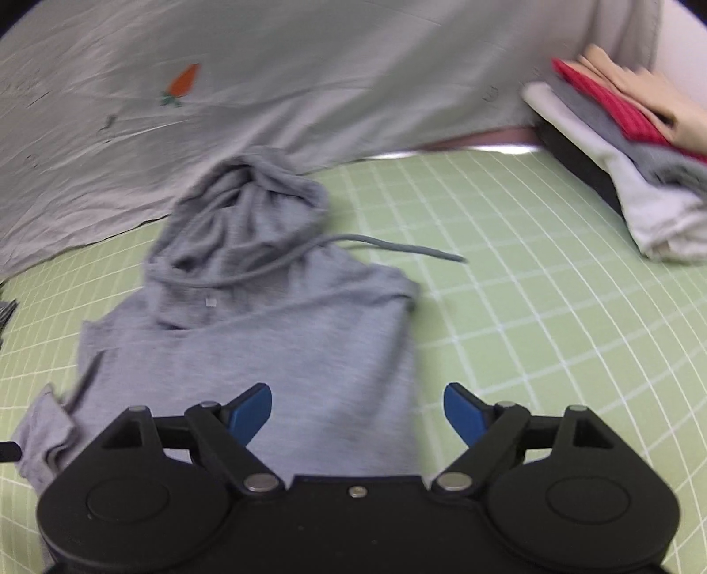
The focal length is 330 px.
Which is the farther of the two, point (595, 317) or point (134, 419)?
point (595, 317)

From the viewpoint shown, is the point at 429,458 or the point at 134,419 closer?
the point at 134,419

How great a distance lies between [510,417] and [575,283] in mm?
248

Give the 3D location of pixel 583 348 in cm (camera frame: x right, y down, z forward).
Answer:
(17.8, 3.4, 21.9)

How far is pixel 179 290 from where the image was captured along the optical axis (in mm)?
256

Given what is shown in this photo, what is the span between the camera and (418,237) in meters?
0.318

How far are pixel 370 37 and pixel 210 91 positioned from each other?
8.69 inches

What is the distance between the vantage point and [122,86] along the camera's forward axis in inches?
10.87

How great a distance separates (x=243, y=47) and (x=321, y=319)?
0.360 m

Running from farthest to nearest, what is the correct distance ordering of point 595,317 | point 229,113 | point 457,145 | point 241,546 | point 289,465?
point 457,145 → point 229,113 → point 595,317 → point 289,465 → point 241,546

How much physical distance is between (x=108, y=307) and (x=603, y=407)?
0.488m

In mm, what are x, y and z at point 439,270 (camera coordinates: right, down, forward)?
(69, -31, 286)

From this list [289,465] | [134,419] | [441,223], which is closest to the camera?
[134,419]

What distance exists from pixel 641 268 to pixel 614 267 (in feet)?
0.151

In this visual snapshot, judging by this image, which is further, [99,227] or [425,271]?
[99,227]

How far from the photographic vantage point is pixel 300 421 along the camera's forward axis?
7.83 inches

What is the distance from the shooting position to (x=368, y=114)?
40.5 cm

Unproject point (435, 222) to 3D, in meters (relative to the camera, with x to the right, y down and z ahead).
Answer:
(0.077, -0.088, 0.333)

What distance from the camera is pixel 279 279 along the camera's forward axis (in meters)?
0.271

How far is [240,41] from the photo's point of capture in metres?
0.290

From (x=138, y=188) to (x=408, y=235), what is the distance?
0.415 metres

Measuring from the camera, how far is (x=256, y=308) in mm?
252

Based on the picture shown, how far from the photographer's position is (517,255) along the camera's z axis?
0.293 meters
